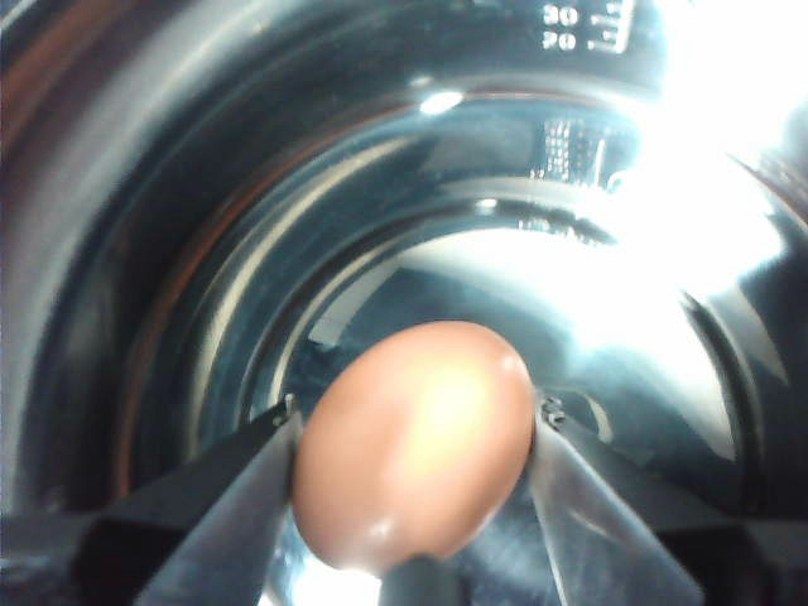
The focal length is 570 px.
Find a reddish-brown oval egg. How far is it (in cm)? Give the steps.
Pixel: (415, 442)
Endpoints: (316, 554), (508, 343)
Apparent span = √((508 - 316)² + (554 - 343)²) = 285 px
True span ≈ 5.6 cm
Depth = focal length × true span / apparent span = 570 × 5.6 / 285 = 11.2 cm
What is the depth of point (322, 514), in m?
0.104
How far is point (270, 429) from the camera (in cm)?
11.4
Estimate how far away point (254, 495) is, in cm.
9.8
